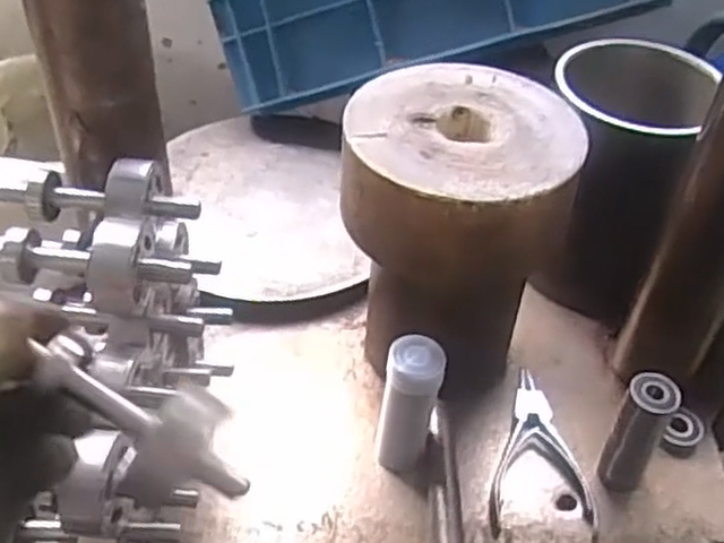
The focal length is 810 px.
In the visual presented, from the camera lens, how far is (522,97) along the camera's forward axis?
52.8 cm

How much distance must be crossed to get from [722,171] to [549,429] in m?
0.216

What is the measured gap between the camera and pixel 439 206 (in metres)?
0.454

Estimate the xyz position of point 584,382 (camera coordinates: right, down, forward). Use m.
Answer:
(0.174, 0.087, 0.638)

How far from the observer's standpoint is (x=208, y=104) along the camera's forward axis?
3.792 ft

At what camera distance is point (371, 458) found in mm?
585

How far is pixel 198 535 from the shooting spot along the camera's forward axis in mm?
535

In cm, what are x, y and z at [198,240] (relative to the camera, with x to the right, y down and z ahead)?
(-14.3, -2.7, 71.2)

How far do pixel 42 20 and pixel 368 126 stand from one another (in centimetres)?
19.1

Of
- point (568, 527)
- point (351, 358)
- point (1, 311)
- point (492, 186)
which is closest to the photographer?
point (1, 311)

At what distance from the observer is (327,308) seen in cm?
67.6

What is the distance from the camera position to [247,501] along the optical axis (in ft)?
1.817

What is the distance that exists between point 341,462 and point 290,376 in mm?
90

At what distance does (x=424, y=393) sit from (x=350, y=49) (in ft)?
1.252

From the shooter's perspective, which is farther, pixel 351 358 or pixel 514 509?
pixel 351 358

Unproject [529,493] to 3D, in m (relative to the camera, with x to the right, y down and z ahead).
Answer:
(0.117, 0.155, 0.569)

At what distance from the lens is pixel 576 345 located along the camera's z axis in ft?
2.200

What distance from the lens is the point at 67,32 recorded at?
0.437 meters

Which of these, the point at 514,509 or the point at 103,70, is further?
the point at 514,509

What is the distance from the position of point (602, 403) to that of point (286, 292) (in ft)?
0.865

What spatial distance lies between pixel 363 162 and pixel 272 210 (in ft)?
0.923

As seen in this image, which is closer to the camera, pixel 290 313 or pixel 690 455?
pixel 690 455

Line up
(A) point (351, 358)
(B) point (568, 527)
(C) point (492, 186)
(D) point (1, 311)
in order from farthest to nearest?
1. (A) point (351, 358)
2. (B) point (568, 527)
3. (C) point (492, 186)
4. (D) point (1, 311)
